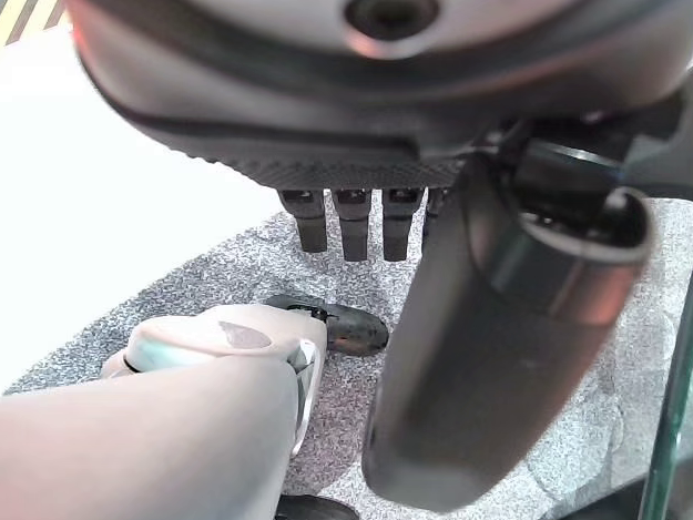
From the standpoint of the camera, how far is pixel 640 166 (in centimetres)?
10.8

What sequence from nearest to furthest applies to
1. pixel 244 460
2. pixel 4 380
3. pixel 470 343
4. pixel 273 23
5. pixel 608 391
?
pixel 273 23, pixel 470 343, pixel 244 460, pixel 4 380, pixel 608 391

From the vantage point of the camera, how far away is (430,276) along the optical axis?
0.08 meters

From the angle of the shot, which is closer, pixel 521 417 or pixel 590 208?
pixel 590 208

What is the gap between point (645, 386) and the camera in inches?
21.18

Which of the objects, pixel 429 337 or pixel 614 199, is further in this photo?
pixel 429 337

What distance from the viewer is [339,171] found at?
0.08m

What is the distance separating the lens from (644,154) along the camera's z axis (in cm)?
5.9

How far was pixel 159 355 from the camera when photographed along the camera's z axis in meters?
0.18

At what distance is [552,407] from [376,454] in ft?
0.20

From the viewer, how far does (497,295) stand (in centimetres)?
7.0

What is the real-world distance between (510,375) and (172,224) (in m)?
0.52

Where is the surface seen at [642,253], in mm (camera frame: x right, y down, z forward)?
(58, -1, 63)

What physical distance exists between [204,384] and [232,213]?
0.40 m

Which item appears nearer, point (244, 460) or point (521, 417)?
point (521, 417)

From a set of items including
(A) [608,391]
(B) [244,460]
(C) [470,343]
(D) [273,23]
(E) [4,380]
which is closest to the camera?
(D) [273,23]

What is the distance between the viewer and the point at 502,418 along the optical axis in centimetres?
8.3

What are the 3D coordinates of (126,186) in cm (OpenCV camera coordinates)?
(-30.7, -10.2, 50.0)

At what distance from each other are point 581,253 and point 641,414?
70.8cm

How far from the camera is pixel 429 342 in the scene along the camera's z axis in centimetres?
8.2

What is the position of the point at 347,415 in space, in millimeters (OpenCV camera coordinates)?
(3, 232, 491)

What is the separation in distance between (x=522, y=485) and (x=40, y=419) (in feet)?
2.08

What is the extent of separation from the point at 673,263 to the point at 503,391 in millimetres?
739
